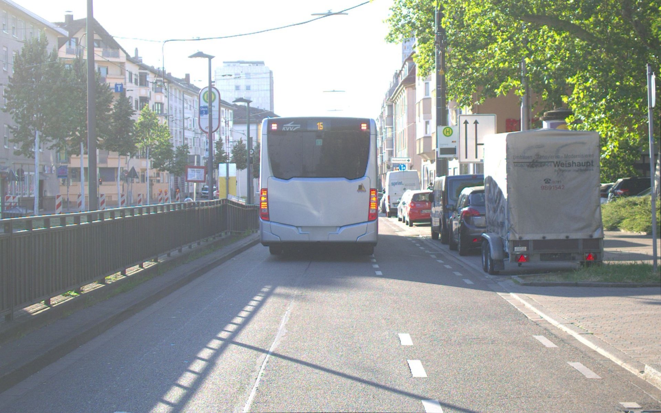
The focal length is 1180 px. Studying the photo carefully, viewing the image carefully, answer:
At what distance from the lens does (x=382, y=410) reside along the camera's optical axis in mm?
8278

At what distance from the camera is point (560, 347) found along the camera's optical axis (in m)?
11.7

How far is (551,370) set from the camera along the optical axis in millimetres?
10215

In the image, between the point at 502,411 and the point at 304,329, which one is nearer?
the point at 502,411

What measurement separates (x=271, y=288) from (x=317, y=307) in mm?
2994

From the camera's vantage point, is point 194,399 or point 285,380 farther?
point 285,380

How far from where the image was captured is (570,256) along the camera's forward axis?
20114 millimetres

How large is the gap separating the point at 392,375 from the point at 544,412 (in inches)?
71.5

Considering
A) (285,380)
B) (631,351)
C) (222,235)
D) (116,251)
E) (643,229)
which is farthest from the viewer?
(643,229)

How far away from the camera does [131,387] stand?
9041mm

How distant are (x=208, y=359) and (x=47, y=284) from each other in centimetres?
230

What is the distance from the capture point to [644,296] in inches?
645

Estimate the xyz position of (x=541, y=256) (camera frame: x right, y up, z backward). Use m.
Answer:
(3.62, -0.92, -20.05)

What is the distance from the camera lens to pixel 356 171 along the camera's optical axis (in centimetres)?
2448

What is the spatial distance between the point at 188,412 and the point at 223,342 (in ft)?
11.5

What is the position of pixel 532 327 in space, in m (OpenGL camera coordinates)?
(2.32, -1.42, -13.42)

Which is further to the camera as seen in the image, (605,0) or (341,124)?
(605,0)

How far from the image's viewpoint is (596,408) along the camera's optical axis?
832 centimetres

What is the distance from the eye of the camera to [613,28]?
129 ft

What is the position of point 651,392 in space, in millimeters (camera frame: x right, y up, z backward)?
(2479, -1453, -9051)

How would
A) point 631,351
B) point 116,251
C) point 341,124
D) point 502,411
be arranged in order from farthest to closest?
point 341,124 → point 116,251 → point 631,351 → point 502,411

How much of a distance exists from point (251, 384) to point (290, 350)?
1.97 metres

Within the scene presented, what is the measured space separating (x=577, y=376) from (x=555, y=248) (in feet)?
33.8
